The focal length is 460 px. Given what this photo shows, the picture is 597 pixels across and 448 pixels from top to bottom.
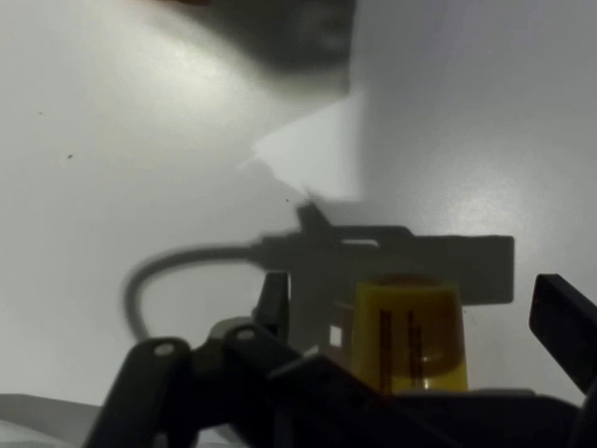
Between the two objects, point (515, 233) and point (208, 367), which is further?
point (515, 233)

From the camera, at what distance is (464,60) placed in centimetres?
16.7

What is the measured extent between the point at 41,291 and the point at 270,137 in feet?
0.37

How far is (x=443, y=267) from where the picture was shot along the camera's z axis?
0.18 meters

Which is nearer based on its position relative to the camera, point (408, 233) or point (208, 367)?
point (208, 367)

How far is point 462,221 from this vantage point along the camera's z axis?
0.589ft

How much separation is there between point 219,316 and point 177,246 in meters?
0.03

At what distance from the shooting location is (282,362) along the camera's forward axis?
3.91 inches

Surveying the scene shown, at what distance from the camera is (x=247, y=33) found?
0.17 m

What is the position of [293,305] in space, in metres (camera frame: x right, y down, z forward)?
(-0.002, 0.034, 0.190)

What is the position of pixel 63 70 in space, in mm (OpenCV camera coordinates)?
(-86, -57, 174)

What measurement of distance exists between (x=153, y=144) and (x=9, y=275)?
8.1 cm

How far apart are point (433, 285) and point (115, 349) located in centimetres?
13.4

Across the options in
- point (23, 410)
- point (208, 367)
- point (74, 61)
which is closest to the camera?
point (208, 367)

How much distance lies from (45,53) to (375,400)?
16.8 centimetres

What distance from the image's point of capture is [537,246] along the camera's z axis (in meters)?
0.18

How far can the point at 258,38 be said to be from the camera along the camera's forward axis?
169 millimetres

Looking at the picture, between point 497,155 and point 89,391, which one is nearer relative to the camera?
point 497,155

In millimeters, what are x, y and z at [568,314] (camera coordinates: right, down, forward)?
(81, 27, 132)

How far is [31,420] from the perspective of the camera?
20.0 cm

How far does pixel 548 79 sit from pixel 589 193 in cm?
4.8

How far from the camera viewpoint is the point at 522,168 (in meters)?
0.17

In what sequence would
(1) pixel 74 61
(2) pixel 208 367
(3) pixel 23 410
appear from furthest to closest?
(3) pixel 23 410 > (1) pixel 74 61 > (2) pixel 208 367
